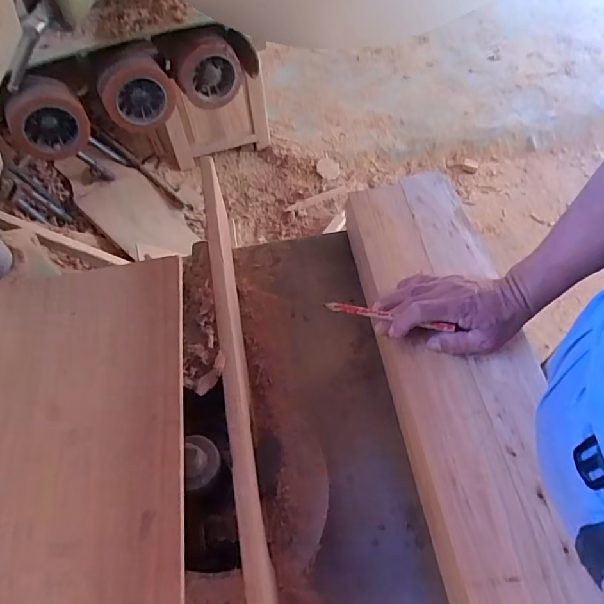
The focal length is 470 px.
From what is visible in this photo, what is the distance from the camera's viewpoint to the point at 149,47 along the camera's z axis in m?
0.760

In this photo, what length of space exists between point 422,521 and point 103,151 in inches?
64.96

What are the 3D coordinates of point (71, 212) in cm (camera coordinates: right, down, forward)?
(-79.5, -30.7, 163.7)

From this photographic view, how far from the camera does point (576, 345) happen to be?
405 mm

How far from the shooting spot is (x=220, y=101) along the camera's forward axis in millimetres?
854

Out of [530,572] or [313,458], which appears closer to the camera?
[530,572]

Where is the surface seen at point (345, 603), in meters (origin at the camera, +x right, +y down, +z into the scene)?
(0.044, 0.306, 0.480)

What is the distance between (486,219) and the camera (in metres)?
1.755

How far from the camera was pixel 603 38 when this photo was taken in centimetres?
205.9

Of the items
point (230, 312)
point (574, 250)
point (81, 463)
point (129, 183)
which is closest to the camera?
point (81, 463)

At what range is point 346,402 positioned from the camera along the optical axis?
23.63 inches

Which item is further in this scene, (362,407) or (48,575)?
(362,407)

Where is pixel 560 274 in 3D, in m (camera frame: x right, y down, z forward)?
(0.261, -0.028, 0.475)

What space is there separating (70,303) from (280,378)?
0.261 m

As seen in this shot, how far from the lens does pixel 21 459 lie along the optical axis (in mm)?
404

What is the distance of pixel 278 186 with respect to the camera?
5.836ft

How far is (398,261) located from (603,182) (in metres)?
0.246

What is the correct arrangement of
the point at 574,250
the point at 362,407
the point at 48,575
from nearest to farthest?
1. the point at 48,575
2. the point at 574,250
3. the point at 362,407

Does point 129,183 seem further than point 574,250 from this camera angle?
Yes

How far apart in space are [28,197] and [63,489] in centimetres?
140.6

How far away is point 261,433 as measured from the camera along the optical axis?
0.569 meters

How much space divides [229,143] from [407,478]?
1533 mm

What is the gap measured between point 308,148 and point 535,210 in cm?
89.1
